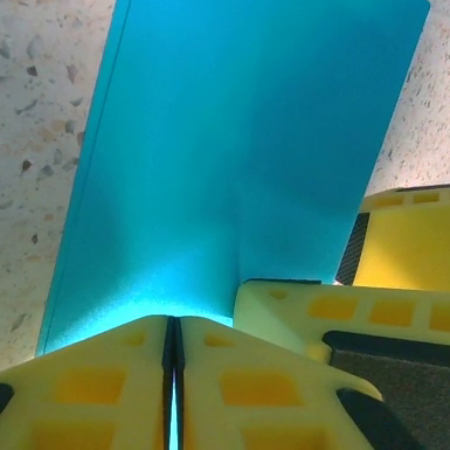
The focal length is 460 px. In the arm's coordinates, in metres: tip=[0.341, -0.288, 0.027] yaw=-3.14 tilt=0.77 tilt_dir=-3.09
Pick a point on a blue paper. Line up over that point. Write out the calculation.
Blue paper: at (257, 55)
Spot straight below the gripper: (128, 300)
Error right in the image ≈ 0.038 m
Error up in the image ≈ 0.050 m
Image right, in the arm's axes = (cos(yaw), sin(yaw)) = (cos(-3.14), sin(-3.14)) = (-1.000, -0.002)
Image up, in the arm's axes = (-sin(yaw), cos(yaw)) = (0.002, -1.000)
Move = error right × image right + error up × image up = 0.038 × (-1.000, -0.002) + 0.050 × (0.002, -1.000) = (-0.038, -0.050) m
Goal = tip + move = (0.341, -0.288) + (-0.038, -0.050) = (0.303, -0.338) m
Distance to move = √((-0.038)² + (-0.050)²) = 0.063 m
Already lined up (within 0.02 m)? 0.063 ≥ 0.02, so no
